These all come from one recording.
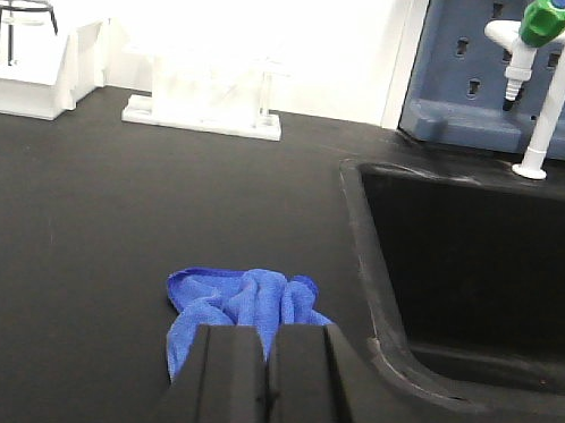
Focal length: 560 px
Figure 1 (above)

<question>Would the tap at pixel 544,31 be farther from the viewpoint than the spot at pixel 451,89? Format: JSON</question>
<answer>{"result": false}</answer>
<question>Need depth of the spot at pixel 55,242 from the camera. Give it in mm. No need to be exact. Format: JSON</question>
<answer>{"result_mm": 473}</answer>
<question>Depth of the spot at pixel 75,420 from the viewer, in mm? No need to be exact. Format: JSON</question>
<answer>{"result_mm": 312}</answer>
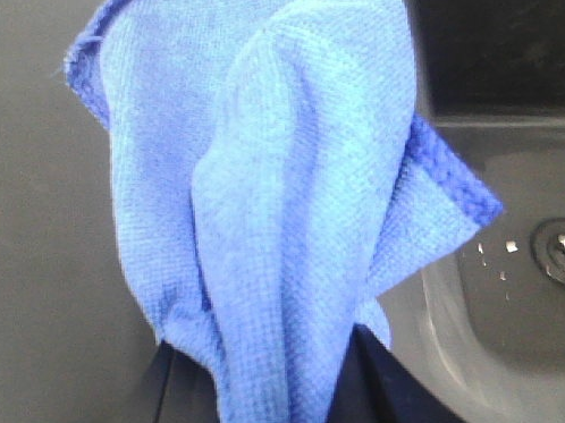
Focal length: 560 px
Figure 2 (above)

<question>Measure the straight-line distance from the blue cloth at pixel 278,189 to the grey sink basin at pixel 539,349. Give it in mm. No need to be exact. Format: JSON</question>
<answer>{"result_mm": 639}</answer>
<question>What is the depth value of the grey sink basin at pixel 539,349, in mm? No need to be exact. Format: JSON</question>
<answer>{"result_mm": 649}</answer>
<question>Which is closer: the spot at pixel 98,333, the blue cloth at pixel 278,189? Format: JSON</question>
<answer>{"result": "blue cloth at pixel 278,189"}</answer>
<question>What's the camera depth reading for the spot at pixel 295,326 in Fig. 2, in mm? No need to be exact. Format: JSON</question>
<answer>{"result_mm": 94}</answer>
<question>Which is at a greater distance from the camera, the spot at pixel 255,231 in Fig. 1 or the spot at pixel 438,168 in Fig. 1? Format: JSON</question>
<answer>{"result": "spot at pixel 438,168 in Fig. 1"}</answer>
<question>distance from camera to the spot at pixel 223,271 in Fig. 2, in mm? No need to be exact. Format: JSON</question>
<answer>{"result_mm": 99}</answer>
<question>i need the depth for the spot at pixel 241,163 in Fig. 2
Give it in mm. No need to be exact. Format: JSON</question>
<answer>{"result_mm": 104}</answer>
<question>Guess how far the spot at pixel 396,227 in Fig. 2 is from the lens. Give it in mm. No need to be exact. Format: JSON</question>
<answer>{"result_mm": 116}</answer>
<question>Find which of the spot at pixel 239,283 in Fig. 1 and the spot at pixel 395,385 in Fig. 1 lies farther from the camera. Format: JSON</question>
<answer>{"result": "spot at pixel 239,283 in Fig. 1"}</answer>
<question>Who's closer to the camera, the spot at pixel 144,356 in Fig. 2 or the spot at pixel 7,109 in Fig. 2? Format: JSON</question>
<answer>{"result": "spot at pixel 144,356 in Fig. 2"}</answer>
